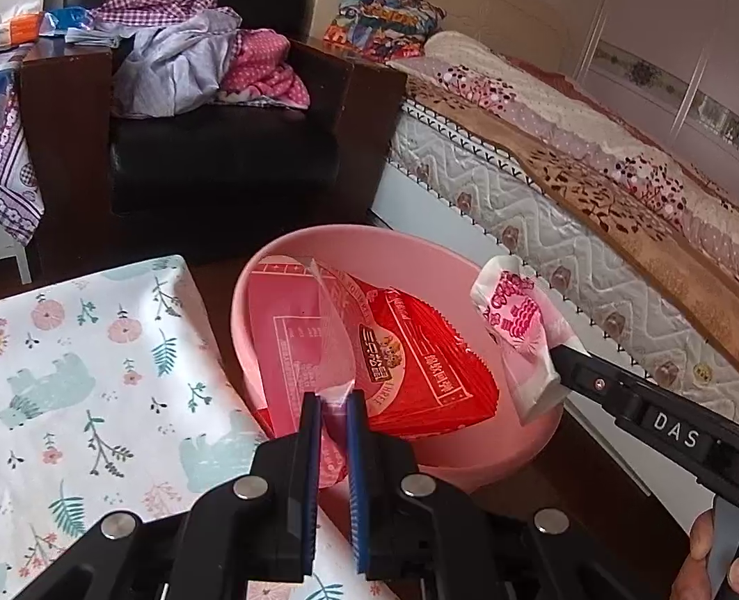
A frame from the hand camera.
What's farther from the viewpoint: the spot at [600, 459] or the spot at [103, 342]?
=> the spot at [600, 459]
Report the depth value at the spot at [632, 353].
=> 756 mm
Which is at a greater distance from the camera, the spot at [321, 201] or the spot at [10, 368]?
=> the spot at [321, 201]
Using depth, how far is the spot at [632, 353] from the spot at [10, 368]?
=> 947 mm
please estimate depth for the spot at [335, 238]
=> 331 mm
Distance from the spot at [321, 201] to the spot at [335, 238]?
=> 822 mm
Depth to the spot at [319, 101], please.
=> 1045 mm
